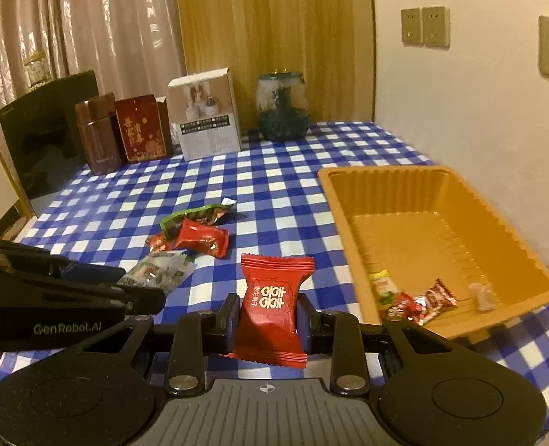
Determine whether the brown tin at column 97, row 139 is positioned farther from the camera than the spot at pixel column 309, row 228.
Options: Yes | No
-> Yes
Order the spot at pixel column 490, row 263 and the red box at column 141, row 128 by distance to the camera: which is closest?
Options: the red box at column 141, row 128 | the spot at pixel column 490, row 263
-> the spot at pixel column 490, row 263
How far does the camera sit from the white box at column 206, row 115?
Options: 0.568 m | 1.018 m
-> 0.568 m
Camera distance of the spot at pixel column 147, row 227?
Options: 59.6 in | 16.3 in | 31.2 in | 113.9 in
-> 16.3 in
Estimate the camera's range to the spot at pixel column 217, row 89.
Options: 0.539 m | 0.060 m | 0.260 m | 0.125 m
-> 0.539 m
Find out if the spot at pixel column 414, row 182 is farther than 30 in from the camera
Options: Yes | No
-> No
